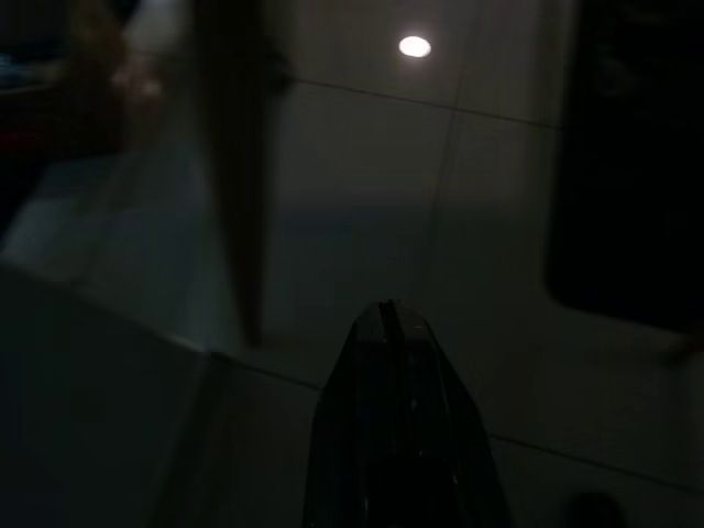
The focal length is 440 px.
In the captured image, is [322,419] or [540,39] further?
[540,39]

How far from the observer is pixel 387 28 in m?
0.892

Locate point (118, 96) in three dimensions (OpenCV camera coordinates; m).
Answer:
(-0.458, -0.328, 0.852)

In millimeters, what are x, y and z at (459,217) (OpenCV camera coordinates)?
(187, -83, 774)

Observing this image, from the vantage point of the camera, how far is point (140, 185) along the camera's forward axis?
2.660 feet

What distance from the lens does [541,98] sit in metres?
0.847

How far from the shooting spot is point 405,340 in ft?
0.276

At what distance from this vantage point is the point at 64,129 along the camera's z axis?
2.651ft

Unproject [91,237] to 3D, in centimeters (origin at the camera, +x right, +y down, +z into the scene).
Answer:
(-46.7, -4.9, 78.2)

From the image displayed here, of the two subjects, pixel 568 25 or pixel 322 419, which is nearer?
pixel 322 419

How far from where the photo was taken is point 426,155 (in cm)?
80.9

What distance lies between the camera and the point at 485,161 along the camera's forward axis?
31.78 inches

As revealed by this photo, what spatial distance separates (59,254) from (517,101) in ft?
2.922

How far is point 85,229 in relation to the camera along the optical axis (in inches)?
30.93

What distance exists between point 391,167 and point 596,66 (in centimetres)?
47.9

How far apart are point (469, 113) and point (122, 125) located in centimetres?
67.0

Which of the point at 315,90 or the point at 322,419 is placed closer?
the point at 322,419

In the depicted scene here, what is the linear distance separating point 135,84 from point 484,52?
2.305 feet

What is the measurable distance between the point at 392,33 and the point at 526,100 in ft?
0.986

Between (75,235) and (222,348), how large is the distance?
35.7cm

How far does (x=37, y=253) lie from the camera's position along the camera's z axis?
2.538ft
